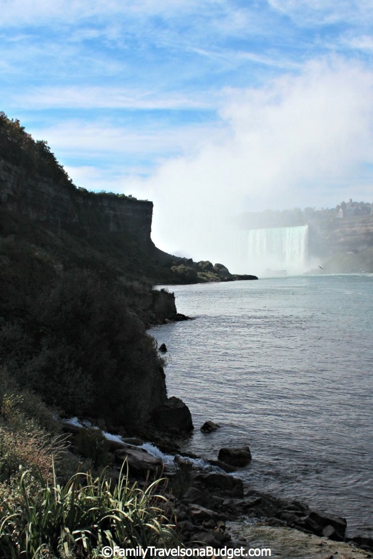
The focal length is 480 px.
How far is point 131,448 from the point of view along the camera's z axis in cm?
1090

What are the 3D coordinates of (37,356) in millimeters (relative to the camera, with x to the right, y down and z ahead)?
(-4216, 2174, 13609)

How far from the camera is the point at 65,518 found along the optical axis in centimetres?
493

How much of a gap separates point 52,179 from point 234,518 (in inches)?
2887

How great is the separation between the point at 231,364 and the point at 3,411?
58.8 ft

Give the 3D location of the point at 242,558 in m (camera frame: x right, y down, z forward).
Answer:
(0.79, 3.95, 6.81)

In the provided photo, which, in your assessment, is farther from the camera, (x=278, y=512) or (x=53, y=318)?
(x=53, y=318)

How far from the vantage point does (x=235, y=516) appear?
340 inches

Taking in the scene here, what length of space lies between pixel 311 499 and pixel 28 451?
251 inches

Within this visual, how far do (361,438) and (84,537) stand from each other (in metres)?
11.1

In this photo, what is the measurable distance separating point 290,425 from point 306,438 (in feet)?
3.89

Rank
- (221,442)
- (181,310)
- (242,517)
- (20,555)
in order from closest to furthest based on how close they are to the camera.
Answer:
(20,555), (242,517), (221,442), (181,310)

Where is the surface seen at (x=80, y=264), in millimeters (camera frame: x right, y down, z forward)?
(-8926, -1230, 40469)

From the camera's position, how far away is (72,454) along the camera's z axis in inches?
343

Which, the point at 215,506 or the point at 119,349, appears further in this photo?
the point at 119,349

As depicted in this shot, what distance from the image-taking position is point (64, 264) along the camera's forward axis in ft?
115

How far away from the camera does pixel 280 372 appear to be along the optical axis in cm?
2312

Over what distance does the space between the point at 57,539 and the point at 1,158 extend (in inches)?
2110

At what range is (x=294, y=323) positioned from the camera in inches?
1703

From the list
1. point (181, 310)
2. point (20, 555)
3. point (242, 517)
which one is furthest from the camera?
point (181, 310)

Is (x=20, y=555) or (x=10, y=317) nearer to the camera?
(x=20, y=555)

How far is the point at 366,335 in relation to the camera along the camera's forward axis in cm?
3419

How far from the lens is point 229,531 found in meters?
7.79
